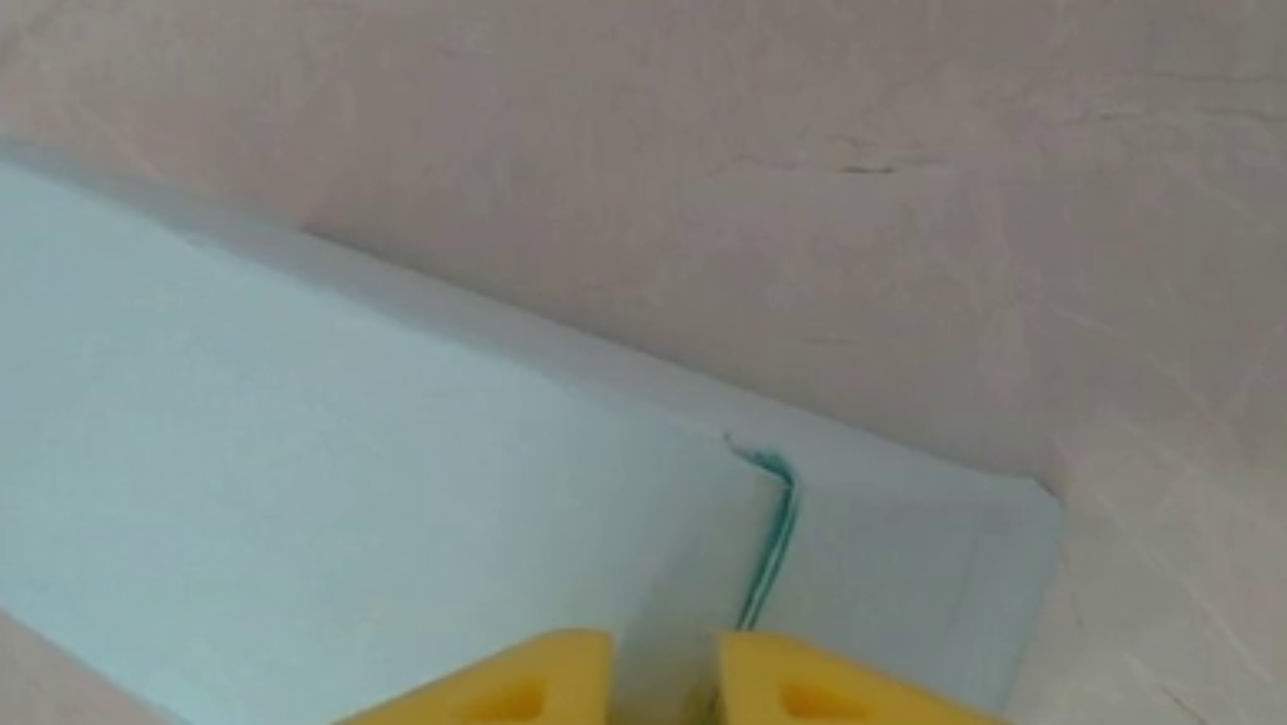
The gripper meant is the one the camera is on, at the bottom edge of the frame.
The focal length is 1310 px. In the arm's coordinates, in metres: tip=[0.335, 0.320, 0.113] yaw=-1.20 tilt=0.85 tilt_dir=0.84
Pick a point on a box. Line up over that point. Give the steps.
Box: pixel (264, 440)
Spot straight below the gripper: (667, 703)
Gap right in the picture ≈ -0.041 m
Gap up in the picture ≈ 0.021 m
Picture right, in the arm's axes = (cos(yaw), sin(yaw)) = (cos(-1.20), sin(-1.20)) = (0.362, -0.932)
Picture up, in the arm's axes = (-sin(yaw), cos(yaw)) = (0.932, 0.362)
Move = gap right × picture right + gap up × picture up = -0.041 × (0.362, -0.932) + 0.021 × (0.932, 0.362) = (0.005, 0.046) m
Target = tip + move = (0.335, 0.320) + (0.005, 0.046) = (0.340, 0.366) m
Distance to move = √(0.005² + 0.046²) = 0.046 m
Already lined up (within 0.02 m)? 0.046 ≥ 0.02, so no
